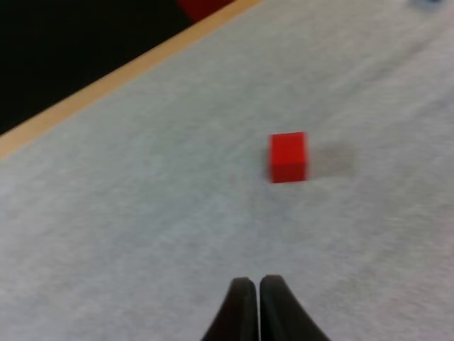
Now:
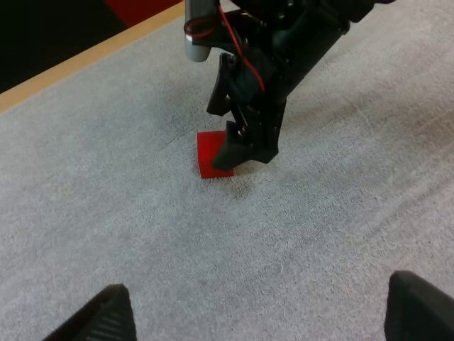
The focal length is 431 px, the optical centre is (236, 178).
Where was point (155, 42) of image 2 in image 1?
[223, 38]
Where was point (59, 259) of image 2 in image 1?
[127, 266]
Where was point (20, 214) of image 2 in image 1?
[89, 218]
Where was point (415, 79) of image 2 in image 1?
out of view
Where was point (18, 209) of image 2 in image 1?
[87, 212]
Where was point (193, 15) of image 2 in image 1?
moved
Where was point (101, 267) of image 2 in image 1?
[168, 277]
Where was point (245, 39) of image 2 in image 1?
moved
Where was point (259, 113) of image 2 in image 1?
moved
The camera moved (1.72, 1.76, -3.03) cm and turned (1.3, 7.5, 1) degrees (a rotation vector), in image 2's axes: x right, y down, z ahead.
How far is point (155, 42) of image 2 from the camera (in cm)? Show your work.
Same point in image 1: (223, 38)
Lens distortion: small
Corrected for the turn = (223, 38) rotated by (-1.3, -7.5, -1) degrees = (164, 48)
Parallax in x = 164 - 155 = 9 px, too small to triangulate
Estimated depth ≈ 63.2 cm
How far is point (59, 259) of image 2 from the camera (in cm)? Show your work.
Same point in image 1: (127, 266)
Lens distortion: small
Corrected for the turn = (127, 266) rotated by (-1.3, -7.5, -1) degrees = (66, 283)
Parallax in y = 283 - 259 = 24 px
Pixels from centre = 283 - 178 = 105 px
Depth = (focal length × move down - pixels from centre × move ahead) / parallax = (431 × 1.76 - 105 × (-3.03)) / 24 = (758.56 - (-318.15)) / 24 = 1076.71 / 24 = 44.9 cm
